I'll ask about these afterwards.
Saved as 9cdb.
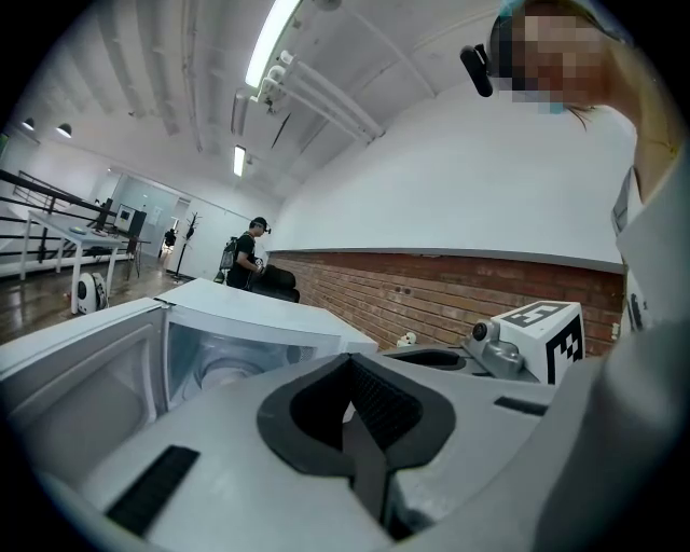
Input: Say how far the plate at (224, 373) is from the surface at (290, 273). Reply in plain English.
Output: Looks like 133 centimeters.
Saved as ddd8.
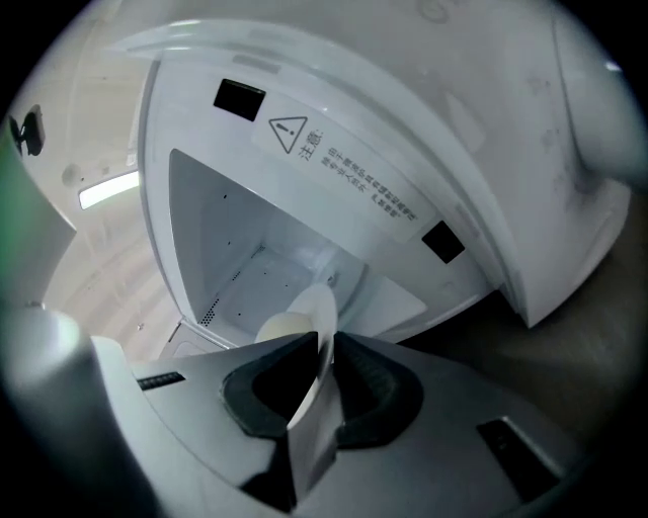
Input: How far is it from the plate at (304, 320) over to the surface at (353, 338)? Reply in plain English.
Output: About 6 centimeters.
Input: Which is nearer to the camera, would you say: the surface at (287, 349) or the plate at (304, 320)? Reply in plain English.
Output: The closer one is the surface at (287, 349).
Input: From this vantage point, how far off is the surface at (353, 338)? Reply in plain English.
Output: About 9 centimeters from the camera.
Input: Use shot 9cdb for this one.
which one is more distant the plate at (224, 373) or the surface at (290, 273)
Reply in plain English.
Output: The surface at (290, 273), it's more distant.
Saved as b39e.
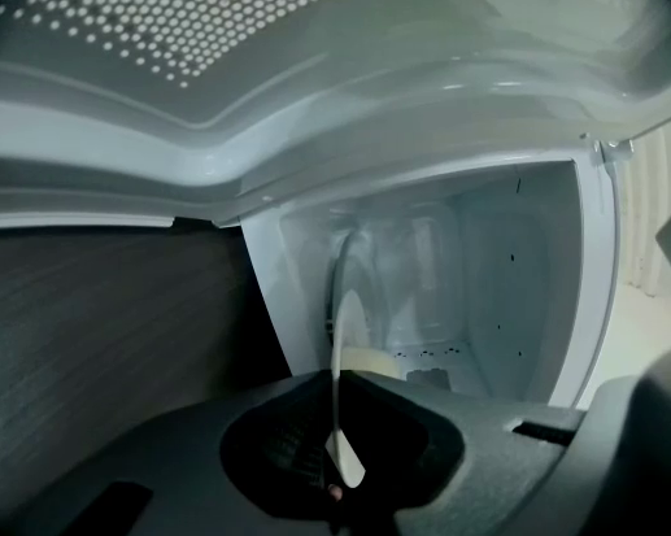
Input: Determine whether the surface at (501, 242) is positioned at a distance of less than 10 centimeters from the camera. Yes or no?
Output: No
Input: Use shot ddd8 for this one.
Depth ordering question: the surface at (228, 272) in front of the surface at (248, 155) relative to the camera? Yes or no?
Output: No
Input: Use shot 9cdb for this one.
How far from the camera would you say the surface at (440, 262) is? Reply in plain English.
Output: Looks like 83 centimeters.
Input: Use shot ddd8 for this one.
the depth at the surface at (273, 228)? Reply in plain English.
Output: 38 centimeters.
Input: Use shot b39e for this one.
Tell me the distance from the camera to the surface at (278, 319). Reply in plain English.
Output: 13 centimeters from the camera.
